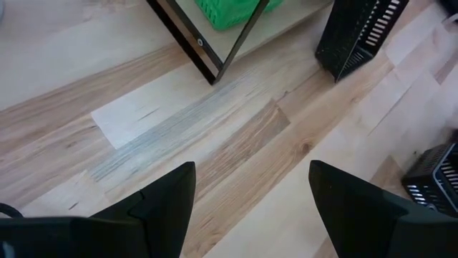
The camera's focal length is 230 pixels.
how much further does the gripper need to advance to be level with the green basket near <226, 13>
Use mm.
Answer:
Approximately 137 mm
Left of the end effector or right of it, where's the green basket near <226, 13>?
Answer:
Left
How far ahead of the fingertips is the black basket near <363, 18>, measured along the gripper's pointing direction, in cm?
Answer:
Approximately 20.2 cm
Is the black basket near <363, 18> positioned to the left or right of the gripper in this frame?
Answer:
Right
